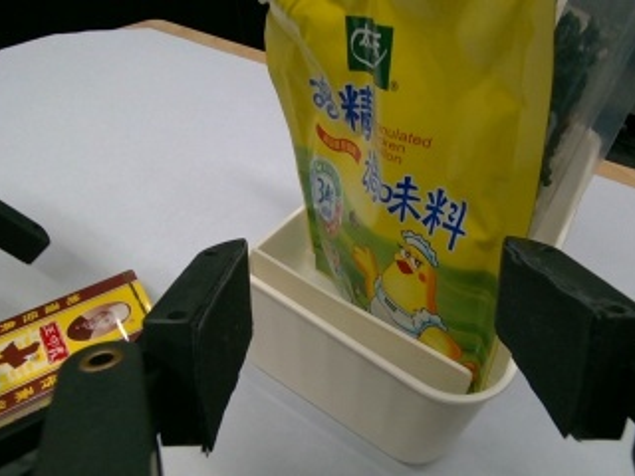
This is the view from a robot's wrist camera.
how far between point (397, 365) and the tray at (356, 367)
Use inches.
roughly 1.5 inches
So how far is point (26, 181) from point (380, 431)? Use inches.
I get 13.9 inches.
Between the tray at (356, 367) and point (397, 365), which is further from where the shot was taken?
Point (397, 365) sits farther back.
